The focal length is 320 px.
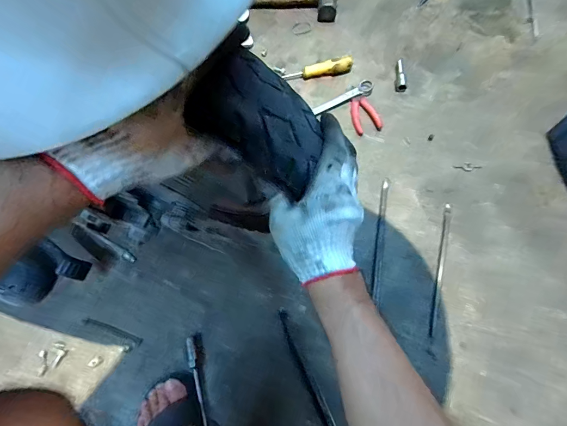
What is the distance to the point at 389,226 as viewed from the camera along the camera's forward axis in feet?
2.055

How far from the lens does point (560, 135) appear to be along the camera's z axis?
0.641m

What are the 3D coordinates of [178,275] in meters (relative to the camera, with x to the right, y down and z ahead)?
(-0.201, 0.120, 0.617)

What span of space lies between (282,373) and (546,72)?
0.854 meters

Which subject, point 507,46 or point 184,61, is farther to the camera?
point 507,46

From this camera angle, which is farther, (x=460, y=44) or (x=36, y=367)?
(x=460, y=44)

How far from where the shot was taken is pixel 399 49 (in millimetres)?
780

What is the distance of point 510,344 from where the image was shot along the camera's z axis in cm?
54.8

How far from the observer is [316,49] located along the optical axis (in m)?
0.790

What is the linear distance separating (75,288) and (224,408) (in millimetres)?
364

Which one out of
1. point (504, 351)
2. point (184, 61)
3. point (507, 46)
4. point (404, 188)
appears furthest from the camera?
point (507, 46)

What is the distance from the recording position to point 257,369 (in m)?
0.568

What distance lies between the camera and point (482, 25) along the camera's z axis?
79.7cm

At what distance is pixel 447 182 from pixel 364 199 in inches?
6.95

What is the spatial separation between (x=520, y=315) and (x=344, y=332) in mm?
477

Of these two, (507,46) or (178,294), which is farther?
(507,46)

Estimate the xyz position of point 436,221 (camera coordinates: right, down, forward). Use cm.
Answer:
(29.5, 1.6, 62.6)

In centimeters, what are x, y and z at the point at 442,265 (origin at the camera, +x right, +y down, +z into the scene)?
(29.2, 9.6, 59.5)

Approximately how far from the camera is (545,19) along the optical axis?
31.24 inches

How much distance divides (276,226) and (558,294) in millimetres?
584

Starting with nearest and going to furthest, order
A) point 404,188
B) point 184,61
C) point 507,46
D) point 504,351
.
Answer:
1. point 184,61
2. point 504,351
3. point 404,188
4. point 507,46

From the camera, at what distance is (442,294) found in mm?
583

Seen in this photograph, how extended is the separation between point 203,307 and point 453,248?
47.8 centimetres
